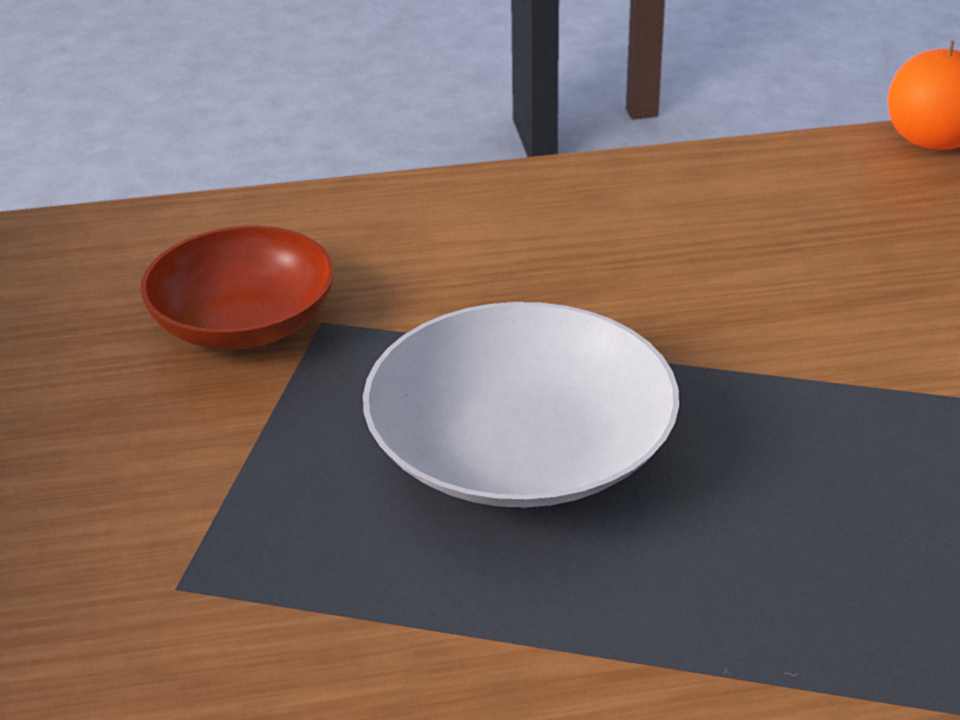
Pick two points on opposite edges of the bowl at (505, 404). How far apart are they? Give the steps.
Real size ≈ 16.1 cm
Opposite edges: (363, 404), (678, 404)
Size in the image = 678 - 363 = 315 px
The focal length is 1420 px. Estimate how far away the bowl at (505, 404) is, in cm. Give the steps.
Depth = focal length * real size / size in the image = 1420 * 16.1 / 315 = 72.6 cm
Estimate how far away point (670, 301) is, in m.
0.853
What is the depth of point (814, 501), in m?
0.710
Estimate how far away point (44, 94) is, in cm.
313.3
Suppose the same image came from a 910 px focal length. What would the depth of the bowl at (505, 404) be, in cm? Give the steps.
Depth = focal length * real size / size in the image = 910 * 16.1 / 315 = 46.5 cm
